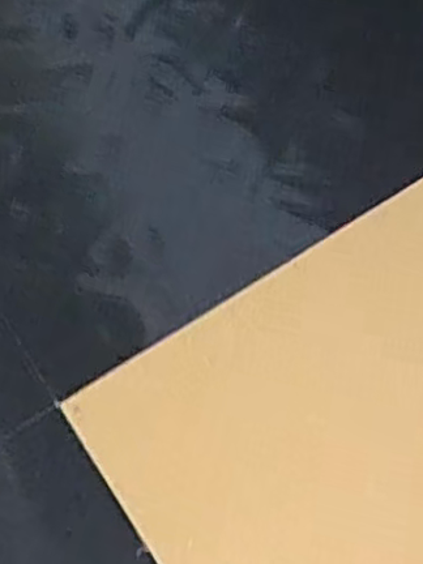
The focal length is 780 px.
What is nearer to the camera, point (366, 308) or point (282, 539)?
point (282, 539)

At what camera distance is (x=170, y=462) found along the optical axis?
19.83 inches

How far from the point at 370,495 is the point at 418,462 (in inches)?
1.51

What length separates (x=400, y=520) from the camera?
1.578 ft

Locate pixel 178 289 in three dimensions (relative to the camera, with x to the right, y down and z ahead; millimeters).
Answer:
(-27, 5, 631)

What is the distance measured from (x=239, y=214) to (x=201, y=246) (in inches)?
1.67

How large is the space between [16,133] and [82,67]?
10.1 cm

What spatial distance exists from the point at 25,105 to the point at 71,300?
0.232 meters

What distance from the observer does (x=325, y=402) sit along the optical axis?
534 mm

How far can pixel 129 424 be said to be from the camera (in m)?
0.517

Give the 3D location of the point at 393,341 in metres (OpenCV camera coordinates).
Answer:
(0.129, 0.041, 0.567)

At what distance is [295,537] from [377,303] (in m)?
0.184

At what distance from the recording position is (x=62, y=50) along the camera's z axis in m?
0.761

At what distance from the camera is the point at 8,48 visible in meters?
0.777

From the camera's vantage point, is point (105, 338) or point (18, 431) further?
point (105, 338)

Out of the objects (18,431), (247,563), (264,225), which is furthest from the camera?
(264,225)

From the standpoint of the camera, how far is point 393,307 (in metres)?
0.582

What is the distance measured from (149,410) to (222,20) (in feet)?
1.587

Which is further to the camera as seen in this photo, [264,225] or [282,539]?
[264,225]

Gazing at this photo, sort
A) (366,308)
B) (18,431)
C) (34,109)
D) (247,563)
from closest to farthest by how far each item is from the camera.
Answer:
(247,563)
(18,431)
(366,308)
(34,109)

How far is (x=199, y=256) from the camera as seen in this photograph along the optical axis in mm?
640

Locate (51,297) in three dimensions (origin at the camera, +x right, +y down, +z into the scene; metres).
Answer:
(-0.123, 0.011, 0.602)

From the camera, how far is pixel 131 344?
0.603 m
